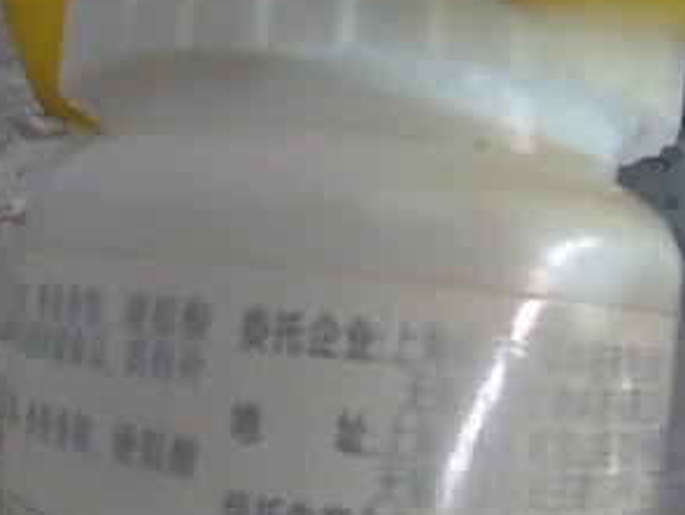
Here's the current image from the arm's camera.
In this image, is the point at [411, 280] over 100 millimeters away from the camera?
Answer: no
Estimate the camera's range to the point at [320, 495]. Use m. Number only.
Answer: 0.05
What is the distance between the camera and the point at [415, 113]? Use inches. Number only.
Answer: 2
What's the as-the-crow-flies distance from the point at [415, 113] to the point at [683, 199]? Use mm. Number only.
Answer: 690
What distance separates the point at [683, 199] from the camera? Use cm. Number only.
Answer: 70
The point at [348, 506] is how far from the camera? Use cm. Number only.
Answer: 5
